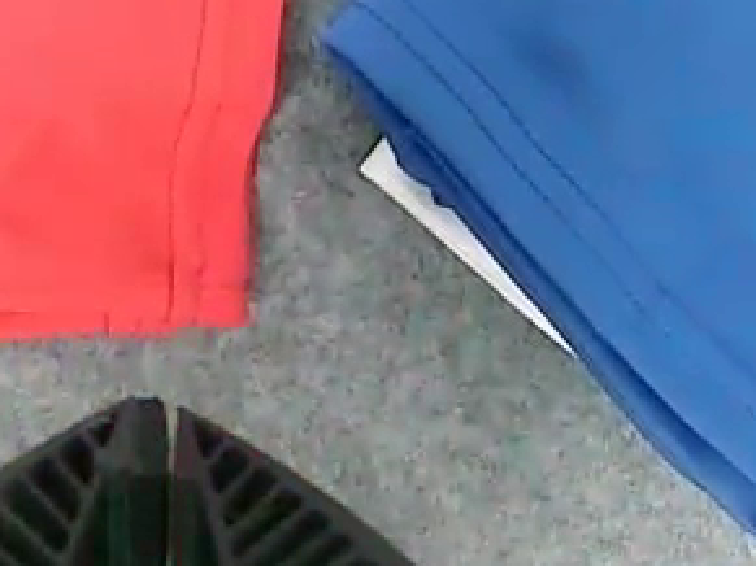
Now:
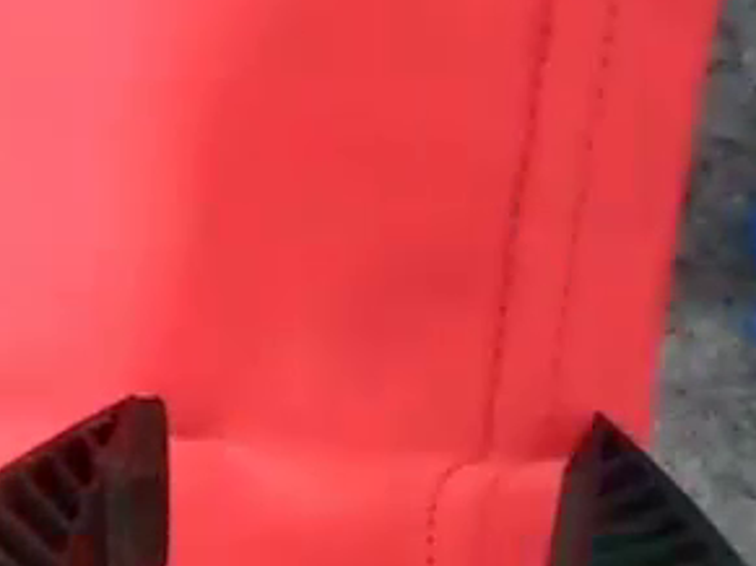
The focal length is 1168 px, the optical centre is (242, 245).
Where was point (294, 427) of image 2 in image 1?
[99, 121]
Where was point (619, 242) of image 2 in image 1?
[265, 23]
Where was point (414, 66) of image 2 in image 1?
out of view
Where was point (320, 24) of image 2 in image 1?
out of view
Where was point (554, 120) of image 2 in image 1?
out of view
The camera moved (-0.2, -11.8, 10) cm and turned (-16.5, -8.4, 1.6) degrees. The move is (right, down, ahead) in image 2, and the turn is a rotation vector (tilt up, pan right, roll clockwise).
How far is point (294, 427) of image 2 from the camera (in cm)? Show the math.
Same point in image 1: (99, 121)
Lens distortion: small
Corrected for the turn = (99, 121) rotated by (16.5, 8.4, -1.6) degrees = (259, -236)
Parallax in y = -236 - 427 = -663 px
Pixels from centre = -236 - 245 = -481 px
Depth = (focal length * move down - pixels from centre * move ahead) / parallax = (1168 * (-11.8) - (-481) * 10) / (-663) = (-13782.4 - (-4810)) / (-663) = -8972.4 / (-663) = 13.5 cm
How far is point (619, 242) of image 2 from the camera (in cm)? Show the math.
Same point in image 1: (265, 23)
Lens distortion: small
Corrected for the turn = (265, 23) rotated by (16.5, 8.4, -1.6) degrees = (439, -367)
Parallax in y = -367 - 242 = -609 px
Pixels from centre = -367 - 245 = -612 px
Depth = (focal length * move down - pixels from centre * move ahead) / parallax = (1168 * (-11.8) - (-612) * 10) / (-609) = (-13782.4 - (-6120)) / (-609) = -7662.4 / (-609) = 12.6 cm
